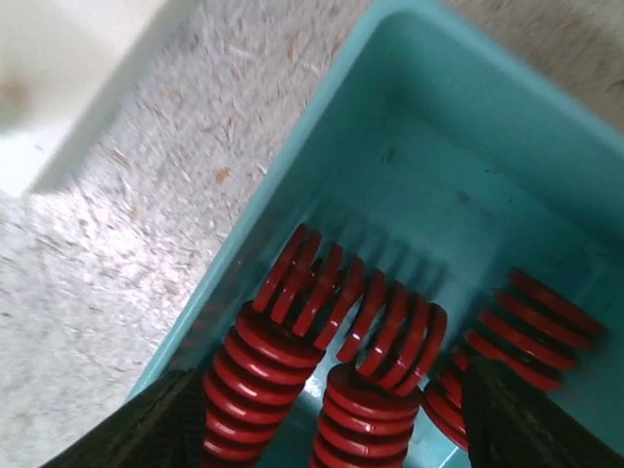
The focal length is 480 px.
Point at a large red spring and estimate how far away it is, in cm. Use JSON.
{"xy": [365, 424], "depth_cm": 13.7}
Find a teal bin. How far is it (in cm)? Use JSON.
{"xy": [437, 158], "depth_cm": 15.2}
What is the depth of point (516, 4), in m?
0.144
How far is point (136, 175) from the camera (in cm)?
15.9
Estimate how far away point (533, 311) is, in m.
0.138
